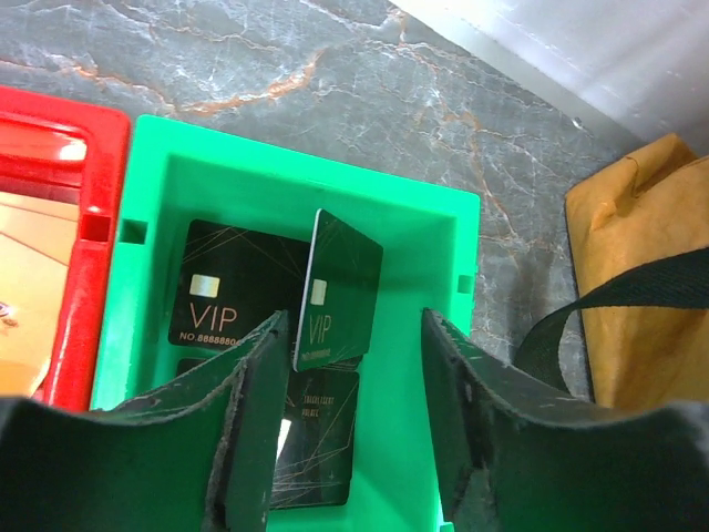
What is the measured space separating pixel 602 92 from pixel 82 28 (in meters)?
0.320

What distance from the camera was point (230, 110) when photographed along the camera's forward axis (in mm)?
214

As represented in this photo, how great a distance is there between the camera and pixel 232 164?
136mm

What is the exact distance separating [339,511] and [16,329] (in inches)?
6.33

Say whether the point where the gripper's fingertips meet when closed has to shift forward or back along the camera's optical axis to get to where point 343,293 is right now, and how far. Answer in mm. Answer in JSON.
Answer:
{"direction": "forward", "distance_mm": 31}

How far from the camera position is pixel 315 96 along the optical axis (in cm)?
23.0

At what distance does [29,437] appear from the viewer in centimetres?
3.6

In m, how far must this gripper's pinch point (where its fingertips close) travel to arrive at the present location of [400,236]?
0.055

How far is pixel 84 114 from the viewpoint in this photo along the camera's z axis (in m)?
0.123

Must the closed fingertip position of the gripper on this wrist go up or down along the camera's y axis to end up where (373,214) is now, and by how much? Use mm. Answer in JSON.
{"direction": "up", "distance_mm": 40}

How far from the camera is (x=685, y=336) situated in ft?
0.756

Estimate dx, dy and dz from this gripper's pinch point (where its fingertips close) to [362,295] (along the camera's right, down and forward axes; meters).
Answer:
(0.003, -0.007, 0.051)

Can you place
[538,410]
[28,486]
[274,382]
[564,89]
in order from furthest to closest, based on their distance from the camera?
[564,89], [274,382], [538,410], [28,486]

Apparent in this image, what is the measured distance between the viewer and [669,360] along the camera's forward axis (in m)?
0.237

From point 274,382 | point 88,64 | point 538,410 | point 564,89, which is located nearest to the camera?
point 538,410

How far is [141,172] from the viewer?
12.6 cm

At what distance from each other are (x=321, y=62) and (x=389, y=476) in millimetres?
207

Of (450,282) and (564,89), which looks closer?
(450,282)

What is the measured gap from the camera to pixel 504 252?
265mm

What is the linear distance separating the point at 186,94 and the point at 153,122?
0.091m

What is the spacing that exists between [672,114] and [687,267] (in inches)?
8.56

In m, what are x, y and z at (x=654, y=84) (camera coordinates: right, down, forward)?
(0.198, -0.123, 0.290)

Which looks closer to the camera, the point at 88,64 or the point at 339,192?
the point at 339,192

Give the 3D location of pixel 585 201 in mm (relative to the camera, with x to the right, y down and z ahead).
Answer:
(141, -42, 272)

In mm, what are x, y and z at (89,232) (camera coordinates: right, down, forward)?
(-77, -10, 121)

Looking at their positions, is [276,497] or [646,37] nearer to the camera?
[276,497]

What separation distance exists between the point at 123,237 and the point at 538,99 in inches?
10.44
